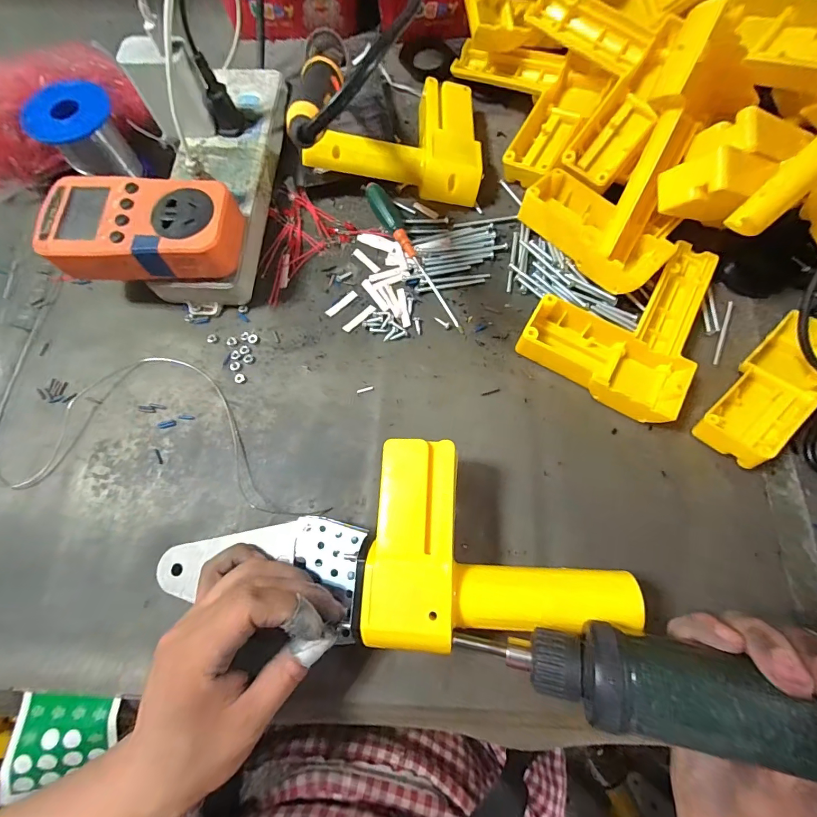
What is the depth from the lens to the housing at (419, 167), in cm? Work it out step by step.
Opposite edges: (301, 150), (478, 189)
Physical size across the view ≈ 15.7 cm
Apparent size = √((478 - 301)² + (189 - 150)²) = 181 px
Focal length ≈ 390 px
Distance = focal length × physical size / apparent size = 390 × 15.7 / 181 = 33.8 cm
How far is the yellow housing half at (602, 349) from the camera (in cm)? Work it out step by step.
Opposite edges: (684, 242), (616, 411)
Physical size across the view ≈ 13.7 cm
Apparent size = √((684 - 616)² + (411 - 242)²) = 182 px
Distance = focal length × physical size / apparent size = 390 × 13.7 / 182 = 29.4 cm
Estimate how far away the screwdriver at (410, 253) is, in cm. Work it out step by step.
Opposite edges: (366, 185), (462, 330)
Physical size across the view ≈ 14.1 cm
Apparent size = √((462 - 366)² + (330 - 185)²) = 174 px
Distance = focal length × physical size / apparent size = 390 × 14.1 / 174 = 31.6 cm
